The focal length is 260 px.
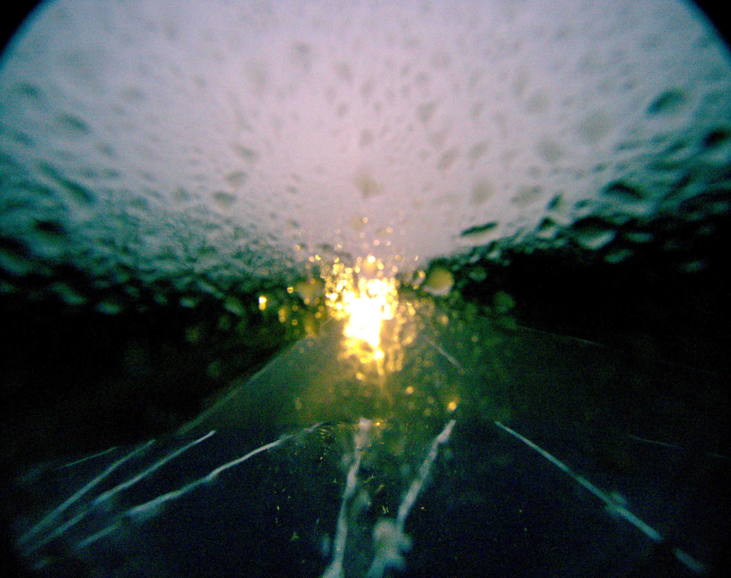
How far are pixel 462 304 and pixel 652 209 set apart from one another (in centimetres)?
1447

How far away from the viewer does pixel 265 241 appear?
64.0m

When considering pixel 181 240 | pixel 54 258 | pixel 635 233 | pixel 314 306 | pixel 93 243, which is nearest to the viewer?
pixel 635 233

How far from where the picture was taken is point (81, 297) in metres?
12.9

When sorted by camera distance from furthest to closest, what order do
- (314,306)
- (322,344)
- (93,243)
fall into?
(93,243) > (314,306) > (322,344)

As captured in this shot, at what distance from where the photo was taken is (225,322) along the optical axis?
494 inches

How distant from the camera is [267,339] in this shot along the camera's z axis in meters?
9.37

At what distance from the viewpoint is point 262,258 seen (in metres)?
63.3

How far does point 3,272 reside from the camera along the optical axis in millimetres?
28665

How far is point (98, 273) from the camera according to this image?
3876 cm

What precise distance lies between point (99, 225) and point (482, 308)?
171 ft

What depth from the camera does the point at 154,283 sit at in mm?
15668

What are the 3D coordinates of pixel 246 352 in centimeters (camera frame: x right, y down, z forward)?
(-330, 165, 700)

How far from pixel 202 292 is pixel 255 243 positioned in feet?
163

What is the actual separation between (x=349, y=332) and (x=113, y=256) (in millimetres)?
44434

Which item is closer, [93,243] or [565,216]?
[565,216]

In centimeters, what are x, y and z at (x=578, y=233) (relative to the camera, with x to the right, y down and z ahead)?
(1149, -317, 1394)

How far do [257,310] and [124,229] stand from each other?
1363 inches

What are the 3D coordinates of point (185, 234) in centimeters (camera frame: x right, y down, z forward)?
(-3275, -1044, 4642)

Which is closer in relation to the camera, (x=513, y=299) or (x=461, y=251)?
(x=513, y=299)

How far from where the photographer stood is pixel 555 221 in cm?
1608

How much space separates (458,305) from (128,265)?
46.4 m
